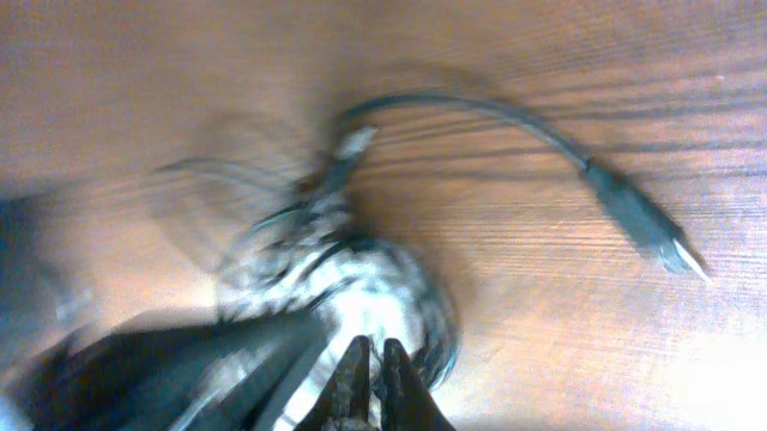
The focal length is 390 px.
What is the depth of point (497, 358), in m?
0.181
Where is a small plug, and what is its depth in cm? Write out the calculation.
Position in the image: (656, 234)
Edge pixels: (587, 165), (692, 270)
Size in pixels = sqrt((692 - 587)^2 + (270 - 165)^2) = 148 px
Real size ≈ 5.0 cm
Depth = focal length * real size / size in pixels = 390 * 5.0 / 148 = 13.2 cm
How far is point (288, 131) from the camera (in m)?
0.189
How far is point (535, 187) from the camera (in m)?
0.145
